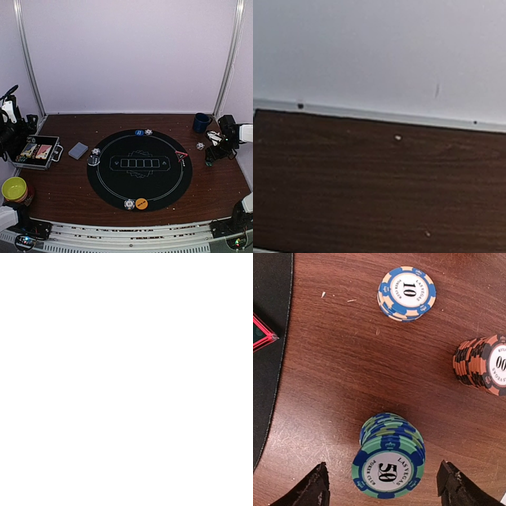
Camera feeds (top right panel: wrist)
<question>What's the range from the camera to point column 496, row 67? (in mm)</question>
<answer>583 millimeters</answer>
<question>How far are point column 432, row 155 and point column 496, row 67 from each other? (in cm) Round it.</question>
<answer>15 centimeters</answer>
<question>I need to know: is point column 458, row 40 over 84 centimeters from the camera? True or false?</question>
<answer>false</answer>
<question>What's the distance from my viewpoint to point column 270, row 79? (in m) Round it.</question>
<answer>0.61 meters</answer>
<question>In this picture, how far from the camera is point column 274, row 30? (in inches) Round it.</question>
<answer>22 inches</answer>
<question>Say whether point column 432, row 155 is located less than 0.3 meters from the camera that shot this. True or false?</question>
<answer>false</answer>
